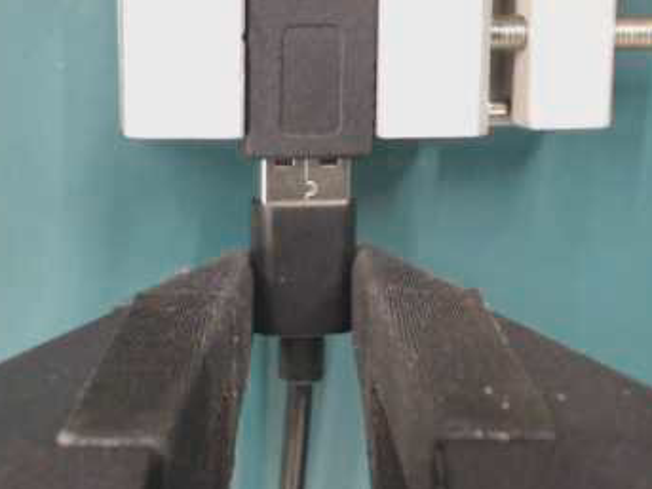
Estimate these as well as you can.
[request] How far back from the lens is the black female connector in millimetres? Don't use digits.
[reply] one hundred sixty-two millimetres
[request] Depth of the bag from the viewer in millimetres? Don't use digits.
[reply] no bag visible
[request] How far does the spot at pixel (16, 109) lie from the point of view of this shot in millimetres? Don't use digits.
[reply] one hundred sixty-two millimetres
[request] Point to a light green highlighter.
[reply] not in this picture
